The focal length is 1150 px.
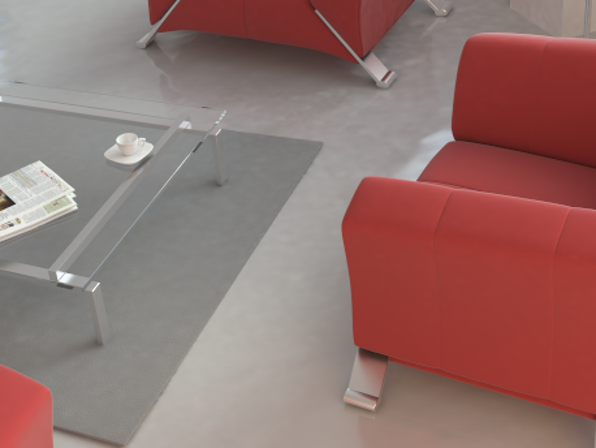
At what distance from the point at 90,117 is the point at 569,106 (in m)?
1.77

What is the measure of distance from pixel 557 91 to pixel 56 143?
1787mm

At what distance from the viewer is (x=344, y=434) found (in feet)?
11.1

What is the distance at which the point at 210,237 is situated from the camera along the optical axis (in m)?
4.18

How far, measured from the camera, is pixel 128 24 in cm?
566

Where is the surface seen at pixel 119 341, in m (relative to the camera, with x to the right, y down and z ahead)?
(-0.58, 0.38, 3.75)

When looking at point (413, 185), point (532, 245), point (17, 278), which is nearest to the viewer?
point (532, 245)

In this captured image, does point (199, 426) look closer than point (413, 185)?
No

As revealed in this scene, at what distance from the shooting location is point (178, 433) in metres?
3.42

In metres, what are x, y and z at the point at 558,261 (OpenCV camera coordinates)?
(0.63, 0.09, 2.91)

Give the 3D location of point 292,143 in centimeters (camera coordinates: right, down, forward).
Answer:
(-2, -32, 463)

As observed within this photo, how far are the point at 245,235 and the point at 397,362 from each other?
0.93 meters

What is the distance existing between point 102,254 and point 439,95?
1.83 m

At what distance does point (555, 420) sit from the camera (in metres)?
3.39

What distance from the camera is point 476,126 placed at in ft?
12.6

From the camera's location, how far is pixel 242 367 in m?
3.63

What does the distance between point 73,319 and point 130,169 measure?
572mm

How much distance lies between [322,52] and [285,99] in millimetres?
431

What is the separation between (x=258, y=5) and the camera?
4.94m

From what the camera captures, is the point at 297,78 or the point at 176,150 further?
the point at 297,78

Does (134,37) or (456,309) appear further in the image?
(134,37)

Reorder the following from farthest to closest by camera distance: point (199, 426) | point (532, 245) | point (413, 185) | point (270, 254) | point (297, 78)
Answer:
point (297, 78)
point (270, 254)
point (199, 426)
point (413, 185)
point (532, 245)

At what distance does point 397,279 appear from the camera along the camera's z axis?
323cm
